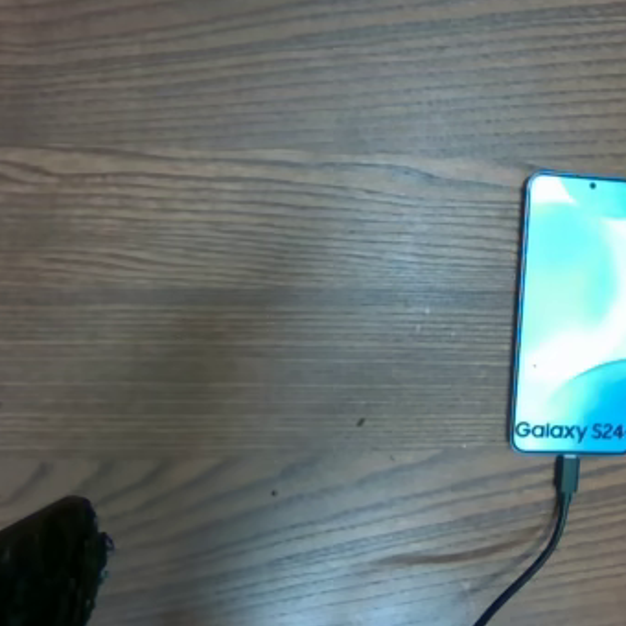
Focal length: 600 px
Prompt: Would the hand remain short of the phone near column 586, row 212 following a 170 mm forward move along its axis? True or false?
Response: true

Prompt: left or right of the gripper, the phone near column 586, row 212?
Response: right

